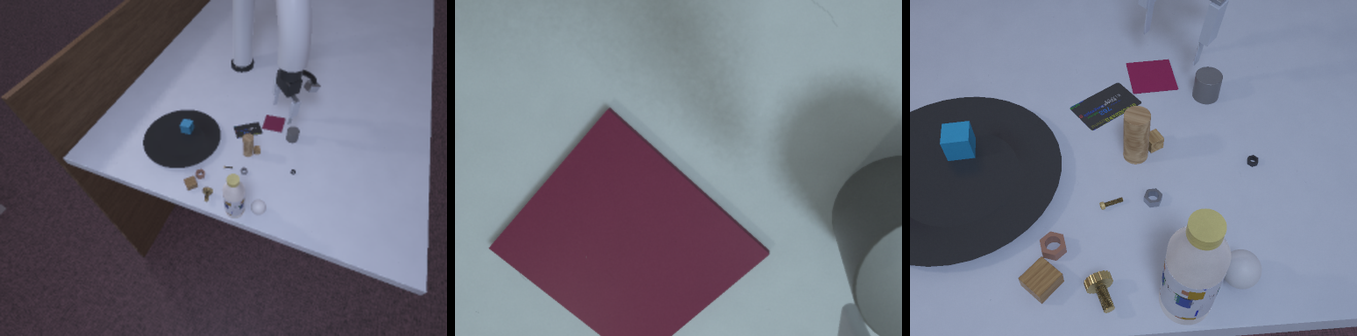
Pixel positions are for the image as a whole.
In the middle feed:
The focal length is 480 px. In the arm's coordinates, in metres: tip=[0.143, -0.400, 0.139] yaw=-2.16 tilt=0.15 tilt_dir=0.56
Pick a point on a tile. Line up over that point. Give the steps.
Tile: at (627, 240)
Going straight down, the gripper lands at: (682, 219)
Error right in the picture ≈ -0.018 m
Error up in the picture ≈ -0.009 m
Picture right, in the arm's axes = (cos(yaw), sin(yaw)) = (cos(-2.16), sin(-2.16)) = (-0.556, -0.831)
Picture up, in the arm's axes = (-sin(yaw), cos(yaw)) = (0.831, -0.556)
Move = error right × picture right + error up × picture up = -0.018 × (-0.556, -0.831) + (-0.009) × (0.831, -0.556) = (0.003, 0.020) m
New position = tip + move = (0.143, -0.400) + (0.003, 0.020) = (0.146, -0.380) m
Length of the move = √(0.003² + 0.020²) = 0.02022 m
Lined up before moving (within 0.02 m)? 0.02022 ≥ 0.02, so no
